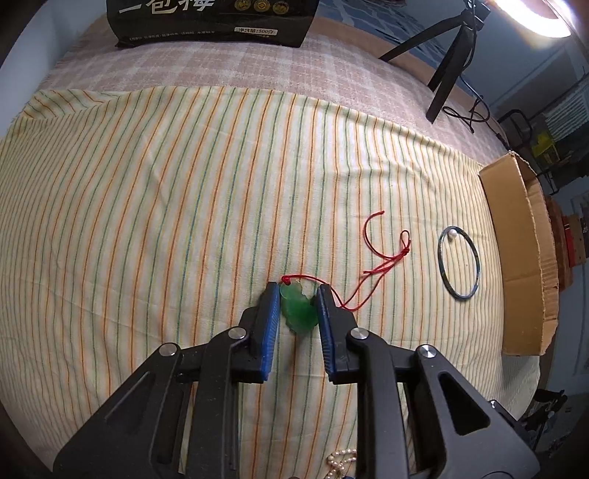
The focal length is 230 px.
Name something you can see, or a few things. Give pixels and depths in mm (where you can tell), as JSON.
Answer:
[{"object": "pink checked cover", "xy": [228, 70], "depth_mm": 156}, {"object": "black tripod", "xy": [448, 66], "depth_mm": 178}, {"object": "black printed box", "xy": [209, 22]}, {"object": "thin red cord", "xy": [405, 250]}, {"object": "ring light", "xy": [533, 18]}, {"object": "open brown cardboard box", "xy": [522, 251]}]

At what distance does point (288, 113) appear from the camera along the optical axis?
0.15 m

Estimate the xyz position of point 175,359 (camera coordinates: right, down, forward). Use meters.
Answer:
(-0.042, 0.044, 0.062)

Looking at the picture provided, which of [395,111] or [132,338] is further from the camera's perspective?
[395,111]

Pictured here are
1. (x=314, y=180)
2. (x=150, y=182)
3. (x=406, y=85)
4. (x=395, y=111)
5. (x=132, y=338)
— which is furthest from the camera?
(x=406, y=85)

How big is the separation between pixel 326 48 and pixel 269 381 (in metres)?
0.33

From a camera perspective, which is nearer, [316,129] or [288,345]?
[288,345]

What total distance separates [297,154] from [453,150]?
0.651 ft

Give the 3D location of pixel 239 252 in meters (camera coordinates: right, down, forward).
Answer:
(-0.030, 0.010, 0.119)

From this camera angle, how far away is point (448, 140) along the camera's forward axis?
8.89 inches

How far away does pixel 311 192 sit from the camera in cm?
14.2

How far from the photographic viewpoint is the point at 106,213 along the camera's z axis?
10.0 cm

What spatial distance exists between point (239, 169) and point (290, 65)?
0.452ft

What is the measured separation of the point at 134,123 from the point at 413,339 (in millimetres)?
252

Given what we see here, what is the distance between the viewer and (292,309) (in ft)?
0.39

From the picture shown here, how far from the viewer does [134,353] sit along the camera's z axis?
8.6 cm

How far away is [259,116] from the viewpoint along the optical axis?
0.483ft

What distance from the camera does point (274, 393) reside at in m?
0.10
